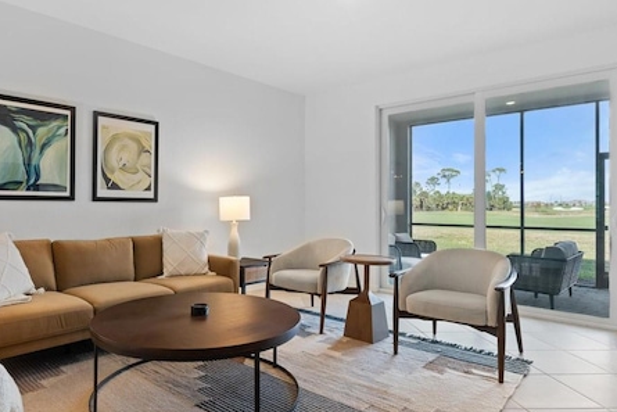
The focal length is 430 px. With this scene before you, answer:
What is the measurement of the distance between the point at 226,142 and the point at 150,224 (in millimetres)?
1383

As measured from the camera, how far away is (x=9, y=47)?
3120 mm

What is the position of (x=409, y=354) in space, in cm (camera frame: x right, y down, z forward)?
(71, 107, 322)

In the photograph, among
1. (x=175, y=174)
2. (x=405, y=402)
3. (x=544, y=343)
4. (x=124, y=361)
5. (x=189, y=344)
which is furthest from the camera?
(x=175, y=174)

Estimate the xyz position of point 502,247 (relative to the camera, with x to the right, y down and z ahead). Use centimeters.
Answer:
(197, 43, 469)

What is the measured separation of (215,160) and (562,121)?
3.51m

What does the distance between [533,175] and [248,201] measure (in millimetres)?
2867

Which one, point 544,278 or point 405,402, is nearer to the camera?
point 405,402

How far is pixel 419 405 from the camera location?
7.91 feet

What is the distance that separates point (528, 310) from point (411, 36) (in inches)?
114

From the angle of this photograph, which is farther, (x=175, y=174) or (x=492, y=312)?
(x=175, y=174)

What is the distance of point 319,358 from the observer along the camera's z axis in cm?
305

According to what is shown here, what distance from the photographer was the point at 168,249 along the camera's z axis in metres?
3.80

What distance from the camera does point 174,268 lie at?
3.75 meters

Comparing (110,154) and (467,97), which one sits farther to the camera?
(467,97)

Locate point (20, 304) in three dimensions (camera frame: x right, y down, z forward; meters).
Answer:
(-1.85, 0.63, 2.56)

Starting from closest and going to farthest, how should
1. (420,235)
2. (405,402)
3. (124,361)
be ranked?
1. (405,402)
2. (124,361)
3. (420,235)

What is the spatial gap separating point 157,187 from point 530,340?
3571 millimetres

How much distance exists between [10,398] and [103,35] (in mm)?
3400

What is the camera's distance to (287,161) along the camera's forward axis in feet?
19.2

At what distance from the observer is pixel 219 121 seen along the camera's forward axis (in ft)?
16.0

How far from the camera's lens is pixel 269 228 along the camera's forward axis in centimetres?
554

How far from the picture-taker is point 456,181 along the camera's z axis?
502 cm
